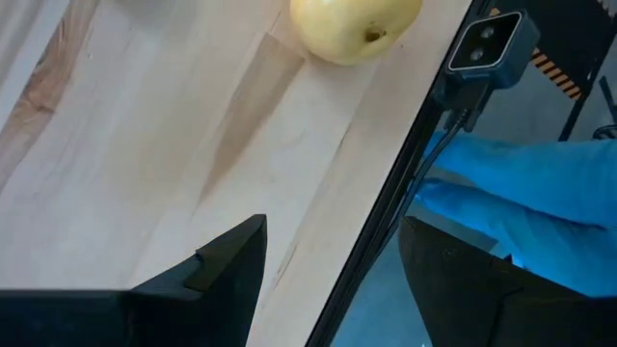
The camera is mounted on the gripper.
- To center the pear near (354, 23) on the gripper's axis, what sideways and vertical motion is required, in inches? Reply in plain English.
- In the tool frame, pointing the fingers straight at the pear near (354, 23) calls for a shift of 0.5 in to the right and 2.9 in up.
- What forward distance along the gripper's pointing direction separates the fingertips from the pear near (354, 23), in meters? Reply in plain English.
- The gripper's remaining advance to be level with the pear near (354, 23) is 0.079 m.
